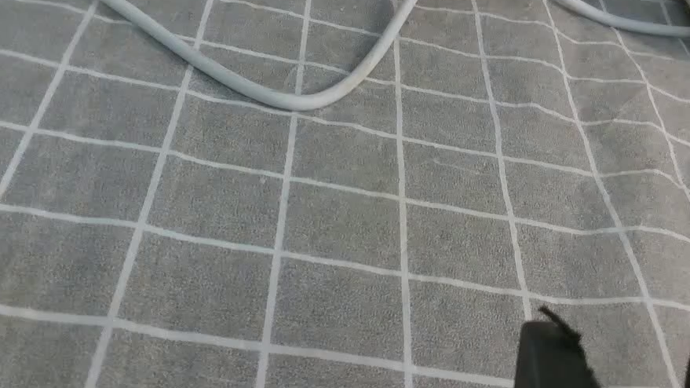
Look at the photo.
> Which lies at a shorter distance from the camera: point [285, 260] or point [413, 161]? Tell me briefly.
Point [285, 260] and point [413, 161] differ in depth, and the closer of them is point [285, 260].
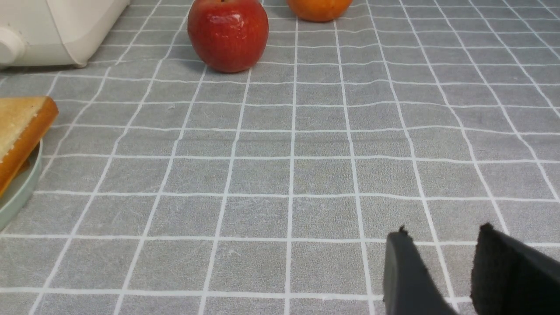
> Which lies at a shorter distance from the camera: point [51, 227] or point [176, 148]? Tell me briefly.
Point [51, 227] and point [176, 148] differ in depth, and the closer of them is point [51, 227].
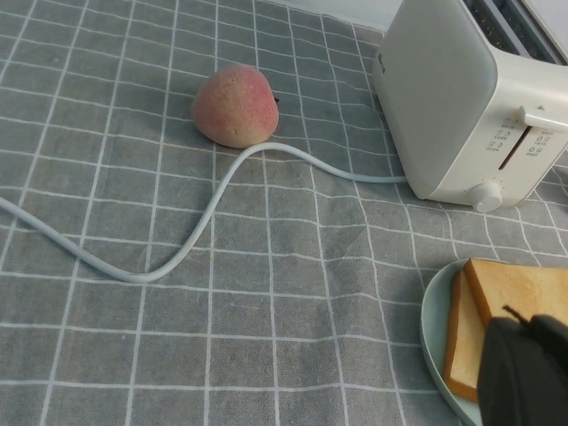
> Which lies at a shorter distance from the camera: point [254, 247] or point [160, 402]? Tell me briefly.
Point [254, 247] and point [160, 402] differ in depth, and the closer of them is point [160, 402].
